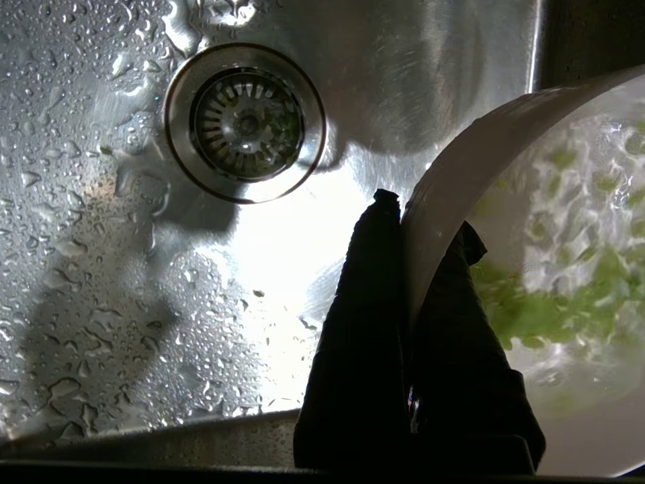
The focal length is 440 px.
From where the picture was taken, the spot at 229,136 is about thirty-five centimetres away.
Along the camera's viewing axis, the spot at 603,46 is twenty-seven centimetres out.
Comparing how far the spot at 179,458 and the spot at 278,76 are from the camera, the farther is the spot at 179,458.
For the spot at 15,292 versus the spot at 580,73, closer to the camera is the spot at 580,73.
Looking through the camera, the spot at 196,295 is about thirty-nine centimetres away.
